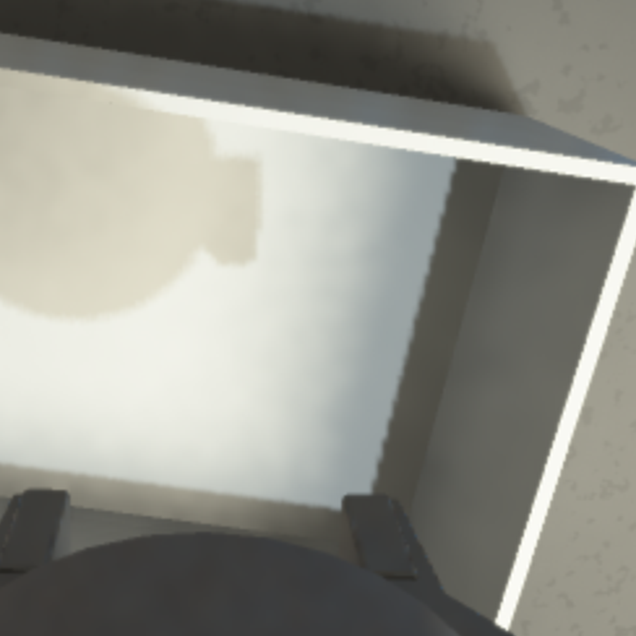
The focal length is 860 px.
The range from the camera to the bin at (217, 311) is 27.6 cm.
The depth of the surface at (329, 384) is 29.1 cm.
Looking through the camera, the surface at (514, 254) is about 25.6 cm away.
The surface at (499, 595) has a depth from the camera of 24.1 cm.
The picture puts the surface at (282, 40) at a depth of 24.9 cm.
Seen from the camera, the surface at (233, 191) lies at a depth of 26.1 cm.
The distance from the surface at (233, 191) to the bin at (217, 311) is 4.0 cm.
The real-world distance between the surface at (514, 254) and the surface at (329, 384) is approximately 7.5 cm.
